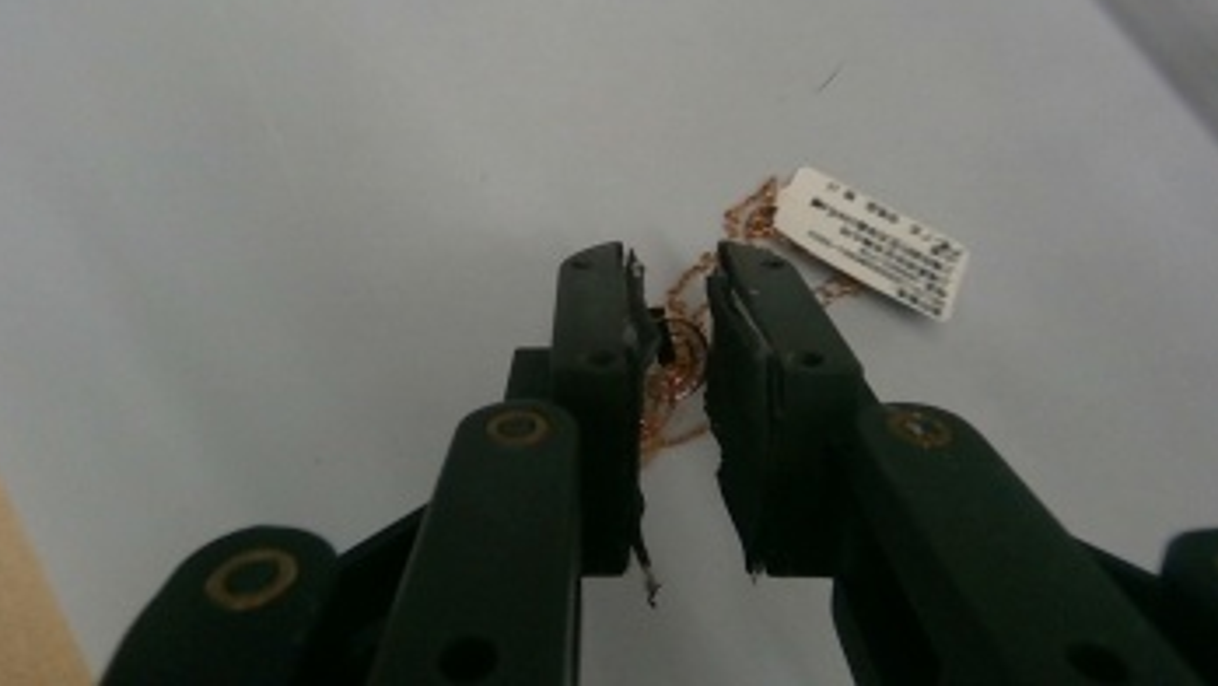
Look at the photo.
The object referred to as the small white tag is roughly 32 mm long.
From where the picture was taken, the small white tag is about 120 mm away.
